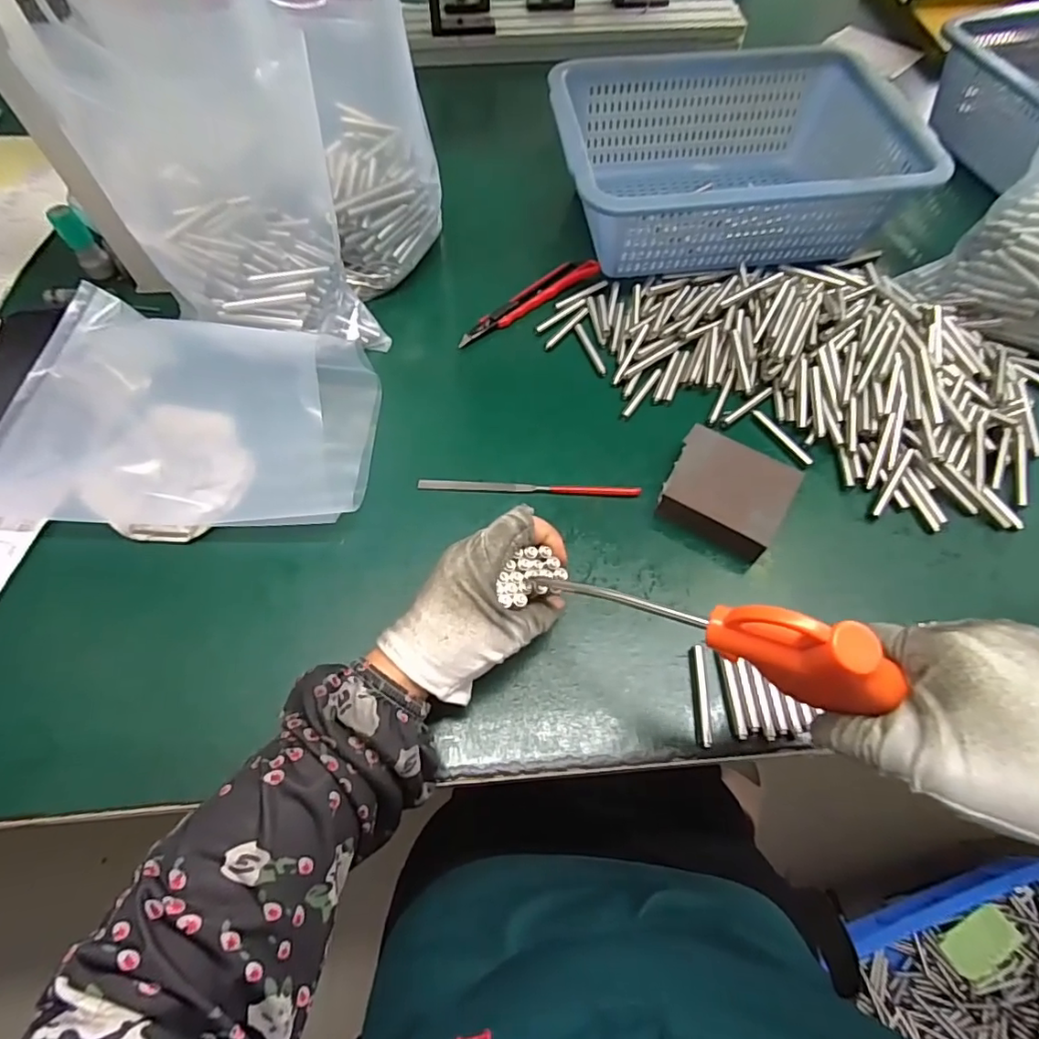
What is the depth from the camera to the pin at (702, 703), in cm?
33.4
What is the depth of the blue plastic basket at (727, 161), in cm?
53.5
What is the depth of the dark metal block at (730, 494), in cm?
38.9
